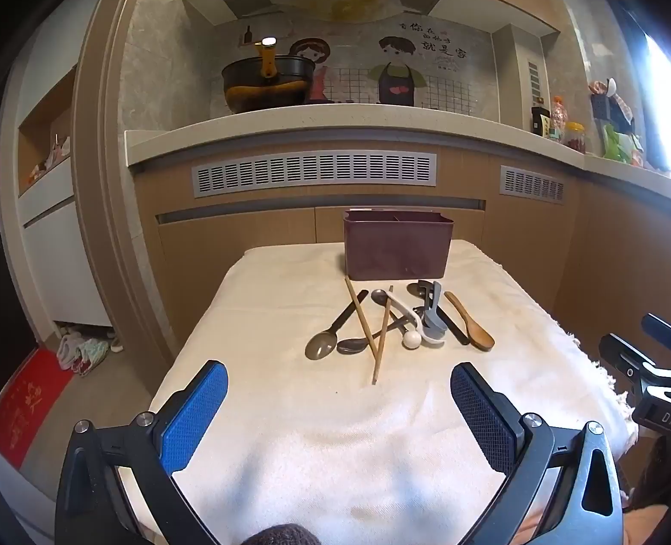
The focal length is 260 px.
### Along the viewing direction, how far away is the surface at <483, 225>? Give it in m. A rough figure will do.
0.61m

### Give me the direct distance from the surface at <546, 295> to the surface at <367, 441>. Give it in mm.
888mm

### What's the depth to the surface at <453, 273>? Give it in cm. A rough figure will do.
46cm

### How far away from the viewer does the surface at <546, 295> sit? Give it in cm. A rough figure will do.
71cm

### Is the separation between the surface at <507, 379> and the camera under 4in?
No

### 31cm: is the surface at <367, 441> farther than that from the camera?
No

